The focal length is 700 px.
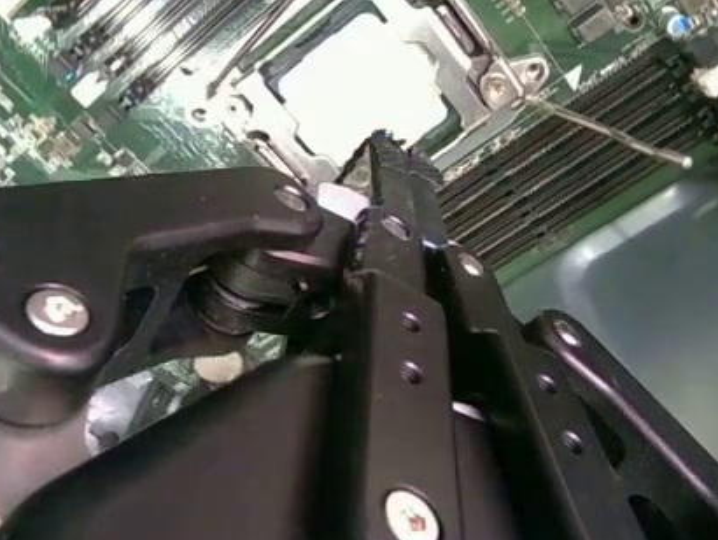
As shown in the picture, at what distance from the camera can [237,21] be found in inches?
8.19

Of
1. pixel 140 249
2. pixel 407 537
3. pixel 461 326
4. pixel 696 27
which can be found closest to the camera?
pixel 407 537

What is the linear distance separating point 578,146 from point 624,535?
17.4cm

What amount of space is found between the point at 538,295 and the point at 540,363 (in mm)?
151

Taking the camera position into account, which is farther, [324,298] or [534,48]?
[534,48]

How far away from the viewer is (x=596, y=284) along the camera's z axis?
0.773 ft

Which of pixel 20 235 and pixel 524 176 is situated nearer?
pixel 20 235

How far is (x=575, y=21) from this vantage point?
8.17 inches

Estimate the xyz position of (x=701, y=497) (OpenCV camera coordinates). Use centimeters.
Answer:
(4.6, 3.0, 9.6)

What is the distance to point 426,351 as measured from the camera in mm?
90

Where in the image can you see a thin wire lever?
(608, 132)

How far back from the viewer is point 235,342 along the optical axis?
0.11 m

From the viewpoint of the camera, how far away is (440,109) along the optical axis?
21.7 cm

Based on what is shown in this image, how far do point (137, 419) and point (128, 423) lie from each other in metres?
0.02

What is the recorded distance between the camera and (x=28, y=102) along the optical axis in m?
0.23

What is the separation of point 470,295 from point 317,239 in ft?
0.09

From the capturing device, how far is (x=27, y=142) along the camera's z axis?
23.3 centimetres

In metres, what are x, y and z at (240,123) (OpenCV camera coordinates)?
(-0.039, -0.048, 0.223)
